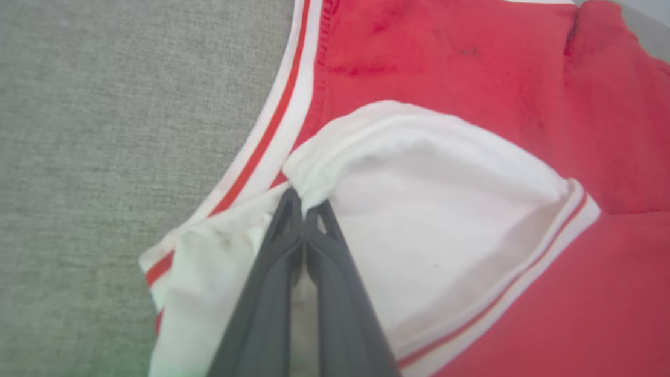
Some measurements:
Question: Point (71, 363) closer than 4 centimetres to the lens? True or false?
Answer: false

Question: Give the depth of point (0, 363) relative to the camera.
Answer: approximately 7.0 centimetres

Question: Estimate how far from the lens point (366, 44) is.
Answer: approximately 13.9 centimetres

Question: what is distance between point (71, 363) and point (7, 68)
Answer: approximately 10.5 centimetres

